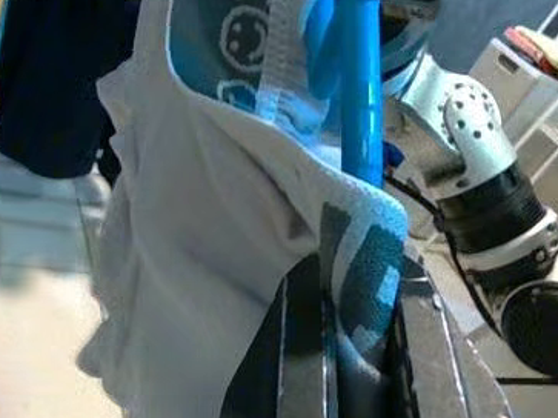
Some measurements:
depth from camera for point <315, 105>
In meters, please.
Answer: 0.123 m or so.
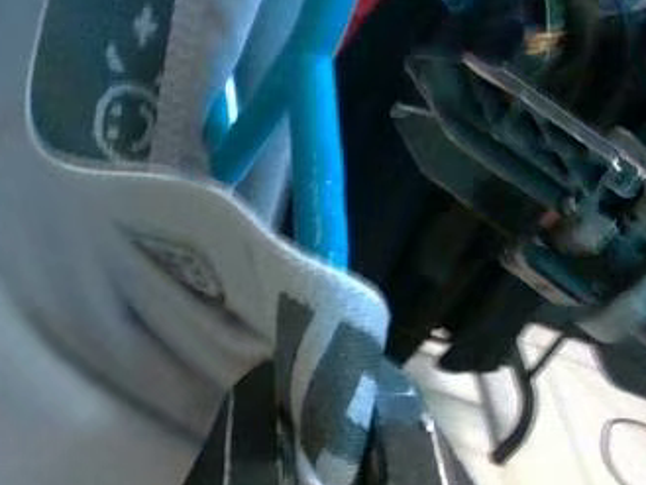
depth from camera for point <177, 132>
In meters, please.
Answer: 0.115 m or so.
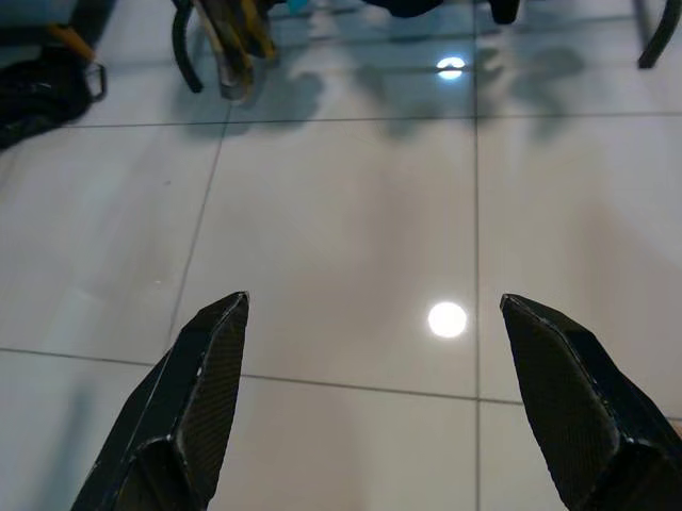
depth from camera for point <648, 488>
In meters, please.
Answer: 0.065 m or so.
